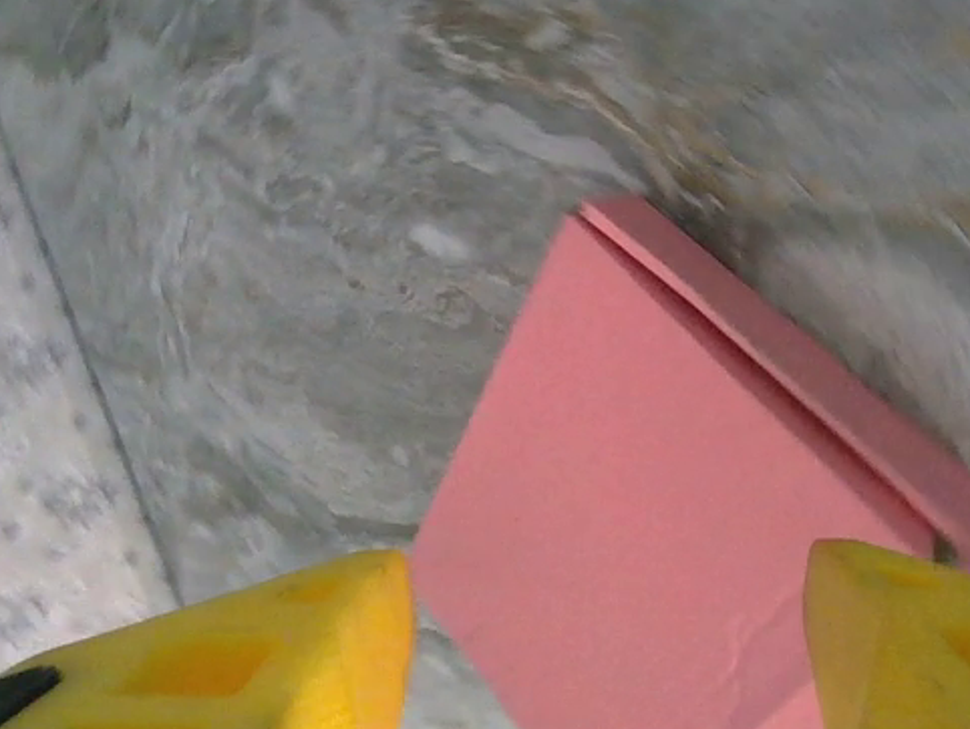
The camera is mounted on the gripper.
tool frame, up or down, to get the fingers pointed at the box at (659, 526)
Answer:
down
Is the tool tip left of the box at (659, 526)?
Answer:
yes
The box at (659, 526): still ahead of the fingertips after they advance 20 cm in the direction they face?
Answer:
no
